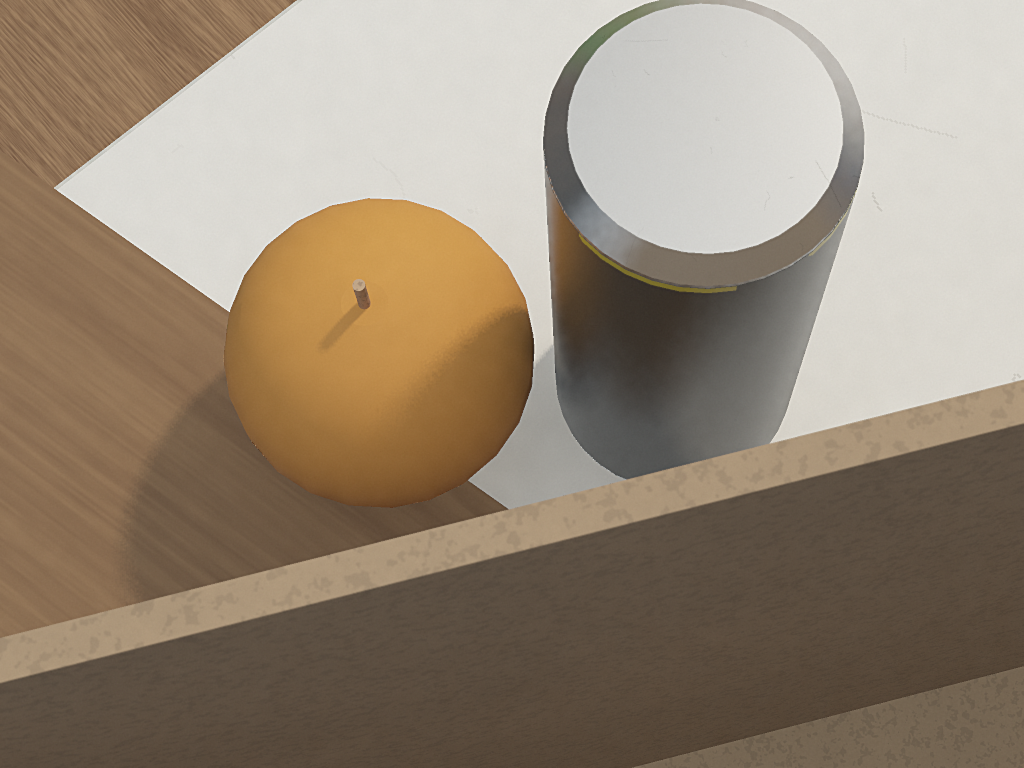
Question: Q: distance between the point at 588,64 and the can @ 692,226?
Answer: 3.4 centimetres

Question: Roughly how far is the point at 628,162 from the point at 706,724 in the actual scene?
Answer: 12.1 centimetres

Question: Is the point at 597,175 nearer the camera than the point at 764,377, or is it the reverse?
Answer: The point at 597,175

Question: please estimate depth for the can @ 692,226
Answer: 31.4 centimetres

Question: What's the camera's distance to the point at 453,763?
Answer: 34.5 centimetres

